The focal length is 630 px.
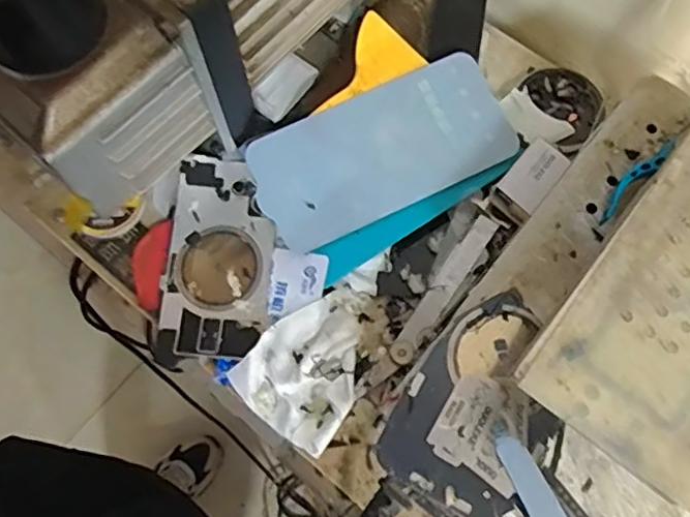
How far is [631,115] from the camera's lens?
0.339 metres

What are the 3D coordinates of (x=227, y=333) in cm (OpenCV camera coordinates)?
(-7.1, 4.5, 37.8)

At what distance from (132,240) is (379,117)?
17.7 cm

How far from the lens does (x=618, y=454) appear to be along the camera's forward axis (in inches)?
9.17

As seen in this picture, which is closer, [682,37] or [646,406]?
[646,406]

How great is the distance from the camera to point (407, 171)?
1.284 ft

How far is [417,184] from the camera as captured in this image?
391 mm

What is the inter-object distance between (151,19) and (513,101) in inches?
9.45

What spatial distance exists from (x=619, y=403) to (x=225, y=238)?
250mm

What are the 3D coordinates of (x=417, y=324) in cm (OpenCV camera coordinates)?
(4.2, 3.8, 37.0)

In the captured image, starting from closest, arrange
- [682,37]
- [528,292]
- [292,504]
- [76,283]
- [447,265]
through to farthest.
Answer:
[528,292] < [447,265] < [682,37] < [76,283] < [292,504]

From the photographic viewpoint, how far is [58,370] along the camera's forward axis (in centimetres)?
145.2

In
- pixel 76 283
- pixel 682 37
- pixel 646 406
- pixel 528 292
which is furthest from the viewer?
pixel 76 283

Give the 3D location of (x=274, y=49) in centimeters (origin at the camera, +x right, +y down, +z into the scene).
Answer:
(-3.9, -11.7, 35.3)

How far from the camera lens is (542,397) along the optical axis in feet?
0.787

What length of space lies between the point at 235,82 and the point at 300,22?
0.050 m

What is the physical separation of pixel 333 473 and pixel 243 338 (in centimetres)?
9.3

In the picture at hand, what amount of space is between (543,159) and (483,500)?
0.705 feet

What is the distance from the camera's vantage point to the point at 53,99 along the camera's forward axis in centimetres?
27.6

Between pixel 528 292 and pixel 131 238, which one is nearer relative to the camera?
pixel 528 292

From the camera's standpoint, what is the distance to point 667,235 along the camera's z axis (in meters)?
0.260

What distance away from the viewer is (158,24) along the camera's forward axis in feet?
0.925

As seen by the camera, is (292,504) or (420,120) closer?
(420,120)
